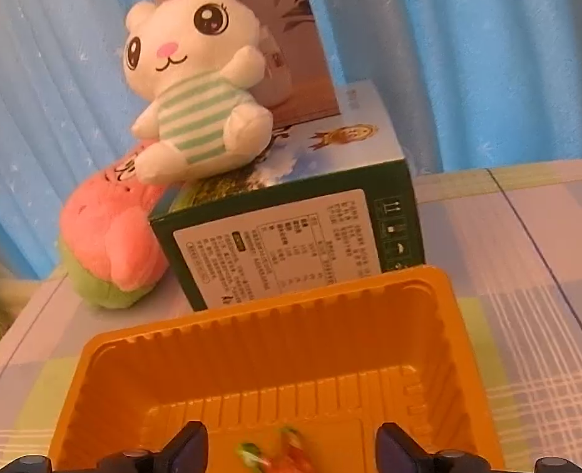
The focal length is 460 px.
1. What distance is the point at column 101, row 326 from the camera at?
About 47.6 cm
2. The point at column 175, row 35: less than 23 cm from camera?
No
3. At what distance from the camera does the point at column 169, row 358 appear?
About 32.6 cm
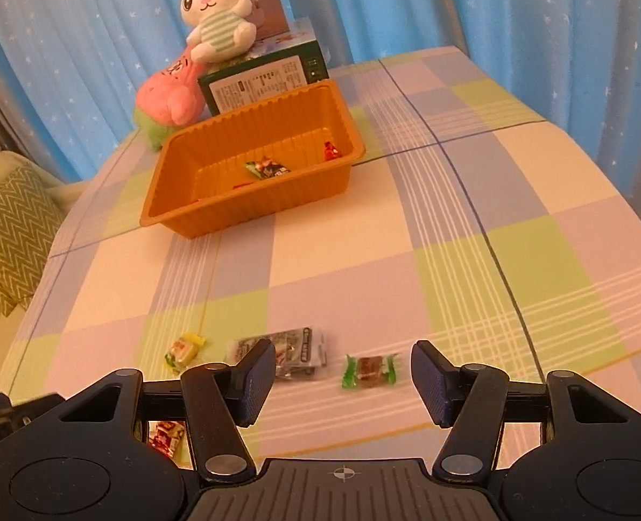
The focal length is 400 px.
4. What distance is the point at column 168, row 164 from the camera at?
About 52.5 cm
5. The point at column 71, row 419: less than 13 cm from camera?
Yes
6. At what distance from the camera does the point at column 121, row 274 appear?
About 48.1 cm
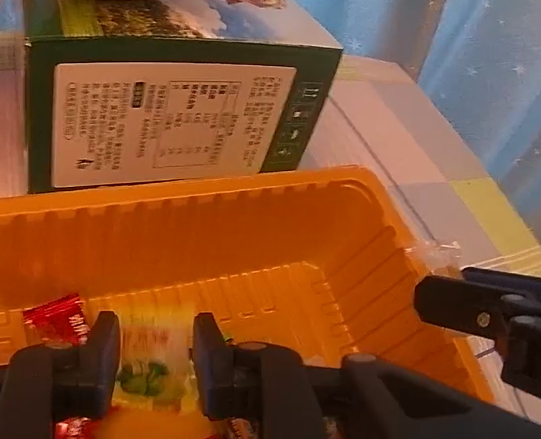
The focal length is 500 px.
7. What distance is the point at column 412, row 23 from the camera at?
About 60.4 cm
8. The point at column 124, row 269: less than 50 cm from camera?
Yes
9. At what distance from the camera does the point at column 293, row 160 appear?
About 37.6 cm
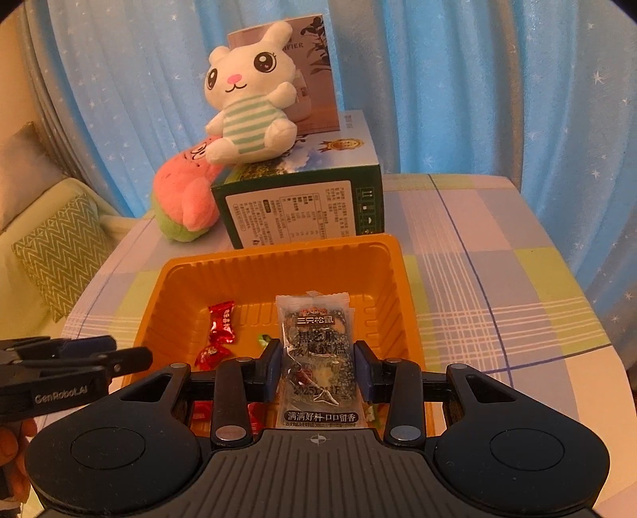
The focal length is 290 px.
10. What distance is the point at column 116, row 293 from the camera at?
About 41.4 cm
11. The point at column 240, row 380: less than 3 cm from camera?
No
12. At what distance from the camera does the point at column 95, row 152 appear?
About 92.5 cm
